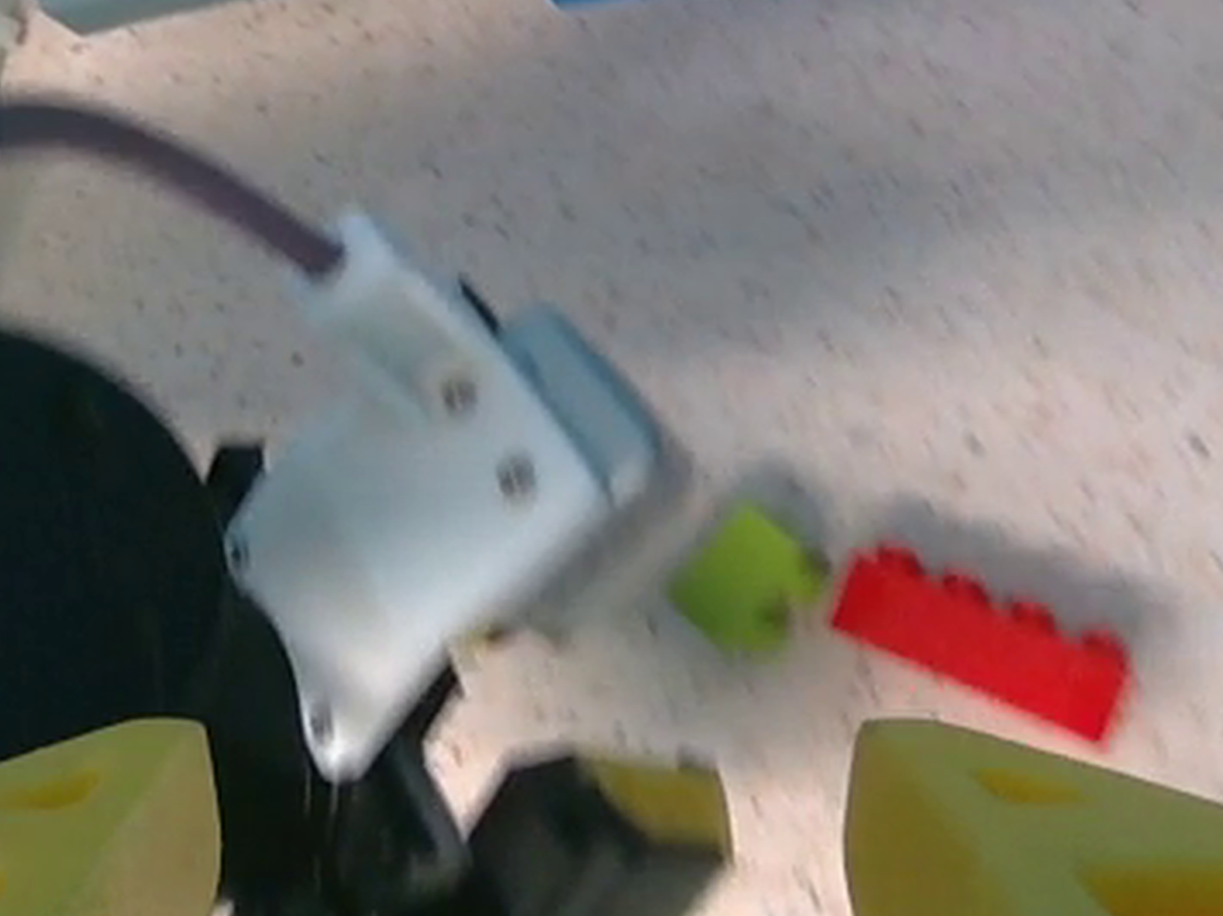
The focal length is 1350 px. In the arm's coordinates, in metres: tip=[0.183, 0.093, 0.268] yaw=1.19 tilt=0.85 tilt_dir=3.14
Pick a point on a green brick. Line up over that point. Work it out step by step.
Green brick: pixel (745, 576)
Going straight down, the gripper lands at: (955, 733)
Offset right in the picture ≈ -0.040 m
Offset up in the picture ≈ 0.037 m
Picture right, in the arm's axes = (cos(yaw), sin(yaw)) = (cos(1.19), sin(1.19)) = (0.372, 0.928)
Picture up, in the arm's axes = (-sin(yaw), cos(yaw)) = (-0.928, 0.372)
Move = offset right * picture right + offset up * picture up = -0.040 * (0.372, 0.928) + 0.037 * (-0.928, 0.372) = (-0.049, -0.023) m
Target = tip + move = (0.183, 0.093) + (-0.049, -0.023) = (0.134, 0.070) m
Length of the move = sqrt((-0.049)^2 + (-0.023)^2) = 0.054 m
Lined up before the move (within 0.02 m)? 0.054 >= 0.02, so no
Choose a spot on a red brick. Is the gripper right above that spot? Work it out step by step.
Red brick: pixel (980, 645)
Going straight down, the gripper lands at: (955, 733)
Offset right in the picture ≈ 0.011 m
Offset up in the picture ≈ 0.019 m
Picture right, in the arm's axes = (cos(yaw), sin(yaw)) = (cos(1.19), sin(1.19)) = (0.372, 0.928)
Picture up, in the arm's axes = (-sin(yaw), cos(yaw)) = (-0.928, 0.372)
Move = offset right * picture right + offset up * picture up = 0.011 * (0.372, 0.928) + 0.019 * (-0.928, 0.372) = (-0.014, 0.017) m
Target = tip + move = (0.183, 0.093) + (-0.014, 0.017) = (0.169, 0.110) m
Length of the move = sqrt((-0.014)^2 + 0.017^2) = 0.022 m
Lined up (within 0.02 m)? 0.022 >= 0.02, so no
